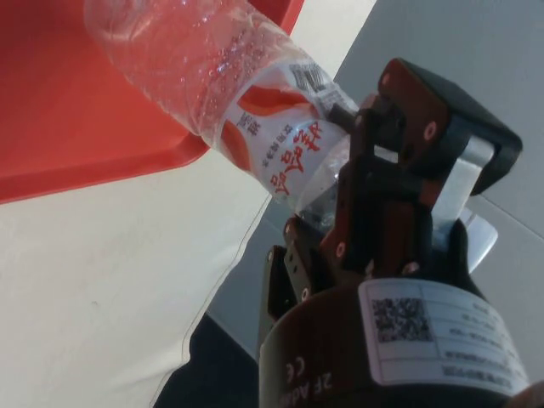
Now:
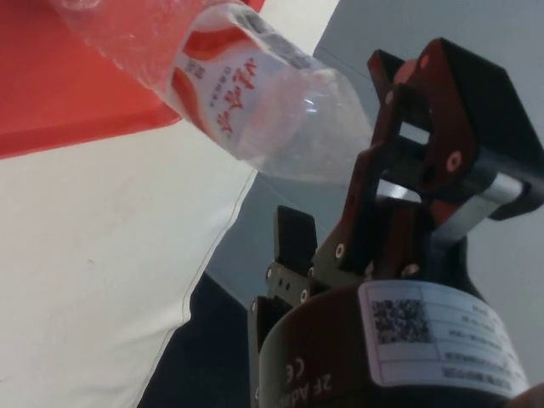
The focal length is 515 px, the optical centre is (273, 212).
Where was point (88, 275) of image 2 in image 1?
[89, 319]
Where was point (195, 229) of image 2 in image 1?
[200, 268]
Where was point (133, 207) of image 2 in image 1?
[140, 248]
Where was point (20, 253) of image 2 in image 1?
[21, 298]
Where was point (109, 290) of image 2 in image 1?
[109, 333]
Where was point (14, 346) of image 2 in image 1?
[8, 394]
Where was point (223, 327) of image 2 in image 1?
[220, 368]
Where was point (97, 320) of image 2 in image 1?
[95, 364]
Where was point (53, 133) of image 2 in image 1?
[65, 175]
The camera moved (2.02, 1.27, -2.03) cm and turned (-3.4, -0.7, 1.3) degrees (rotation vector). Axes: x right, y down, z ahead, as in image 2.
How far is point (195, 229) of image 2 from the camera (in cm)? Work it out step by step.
In image 1: (200, 268)
Lens distortion: small
Corrected for the turn = (200, 268) rotated by (3.4, 0.7, -1.3) degrees = (208, 239)
Disparity in x = 208 - 195 = 13 px
Pixels from centre = 208 - 273 = -65 px
Depth = (focal length × move right - pixels from centre × move ahead) / disparity = (515 × 2.02 - (-65) × (-2.03)) / 13 = (1040.3 - 131.95) / 13 = 908.35 / 13 = 69.9 cm
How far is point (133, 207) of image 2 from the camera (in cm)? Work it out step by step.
In image 1: (140, 248)
Lens distortion: small
Corrected for the turn = (140, 248) rotated by (3.4, 0.7, -1.3) degrees = (148, 220)
Disparity in x = 148 - 133 = 15 px
Pixels from centre = 148 - 273 = -125 px
Depth = (focal length × move right - pixels from centre × move ahead) / disparity = (515 × 2.02 - (-125) × (-2.03)) / 15 = (1040.3 - 253.75) / 15 = 786.55 / 15 = 52.4 cm
